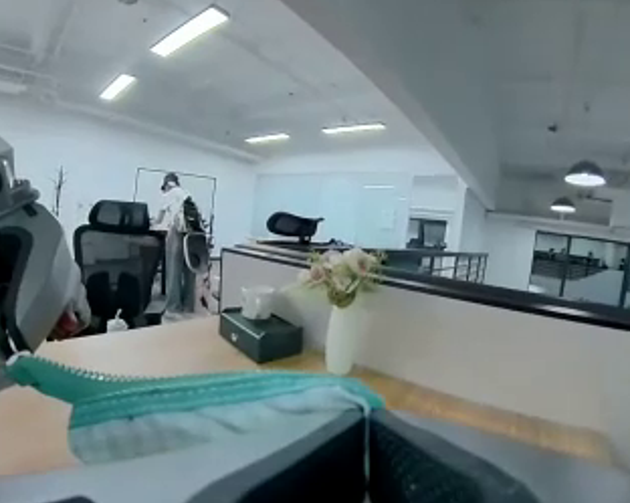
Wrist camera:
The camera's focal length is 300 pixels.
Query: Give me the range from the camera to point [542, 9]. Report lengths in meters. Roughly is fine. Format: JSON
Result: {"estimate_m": 1.8}
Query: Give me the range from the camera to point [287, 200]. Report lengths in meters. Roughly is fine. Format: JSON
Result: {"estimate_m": 5.9}
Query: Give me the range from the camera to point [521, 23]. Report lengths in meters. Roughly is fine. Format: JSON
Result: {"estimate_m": 2.0}
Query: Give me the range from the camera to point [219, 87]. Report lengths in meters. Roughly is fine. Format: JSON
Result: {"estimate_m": 4.6}
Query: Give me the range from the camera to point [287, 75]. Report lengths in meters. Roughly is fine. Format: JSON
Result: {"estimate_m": 4.1}
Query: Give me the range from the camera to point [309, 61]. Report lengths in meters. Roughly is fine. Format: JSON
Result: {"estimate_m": 3.6}
